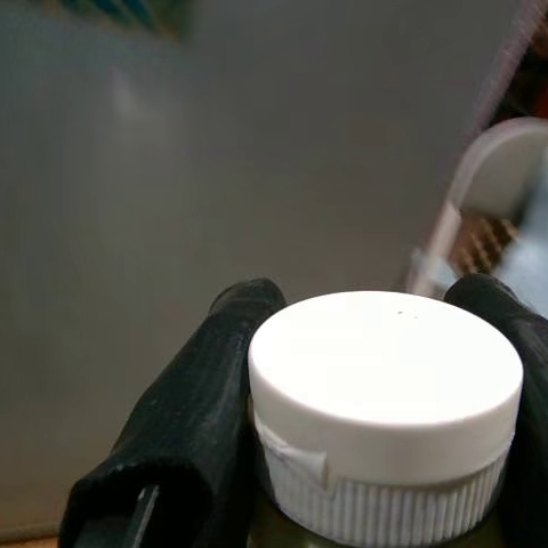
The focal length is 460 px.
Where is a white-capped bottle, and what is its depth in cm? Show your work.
Pixel: (387, 395)
Endpoints: (256, 427), (518, 408)
Span in pixels = sqrt((518 - 256)^2 + (427 - 408)^2) = 263 px
True span: about 3.4 cm
Distance from the camera = focal length * true span / span in pixels = 460 * 3.4 / 263 = 5.9 cm
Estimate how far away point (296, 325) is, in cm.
7.1
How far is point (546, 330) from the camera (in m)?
0.073
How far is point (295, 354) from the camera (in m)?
0.063
